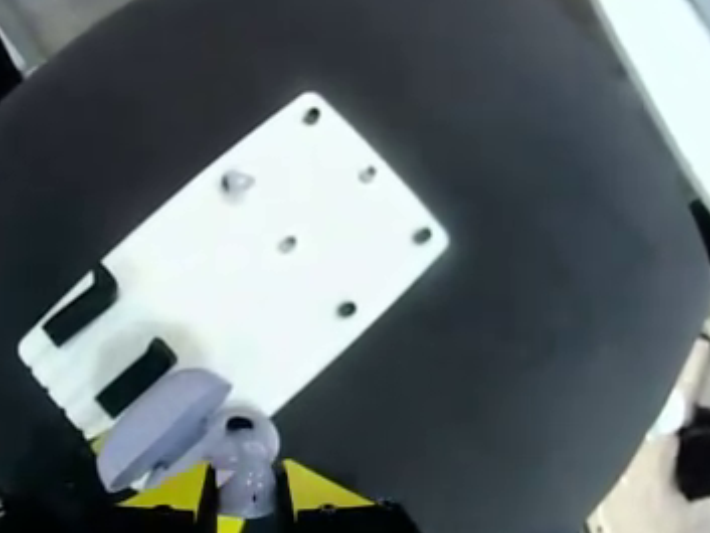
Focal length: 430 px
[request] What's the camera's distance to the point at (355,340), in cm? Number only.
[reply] 29.6
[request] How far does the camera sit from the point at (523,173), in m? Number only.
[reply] 0.357
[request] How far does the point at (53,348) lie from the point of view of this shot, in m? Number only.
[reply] 0.234
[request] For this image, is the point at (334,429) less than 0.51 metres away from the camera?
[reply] yes
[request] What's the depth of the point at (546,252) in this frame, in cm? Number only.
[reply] 35.2
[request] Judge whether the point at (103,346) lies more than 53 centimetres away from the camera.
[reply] no
